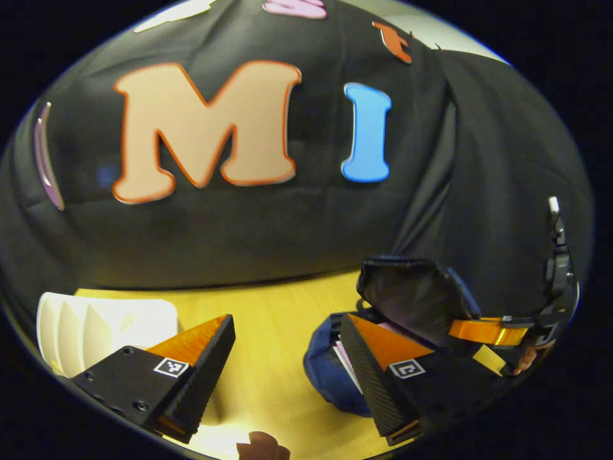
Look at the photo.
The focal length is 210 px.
In terms of depth, which comes first from the camera: the spot at x=137, y=198 or the spot at x=281, y=277? Return JSON. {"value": "spot at x=137, y=198"}
In terms of depth, which comes first from the camera: the spot at x=456, y=156 or the bench at x=271, y=319? Return JSON. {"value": "bench at x=271, y=319"}
In terms of depth, which comes first from the camera: the spot at x=299, y=218 or the spot at x=196, y=335? Return JSON. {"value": "spot at x=196, y=335"}
In terms of depth, which comes first from the camera: the spot at x=390, y=190 or the spot at x=195, y=267? Return JSON. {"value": "spot at x=195, y=267"}
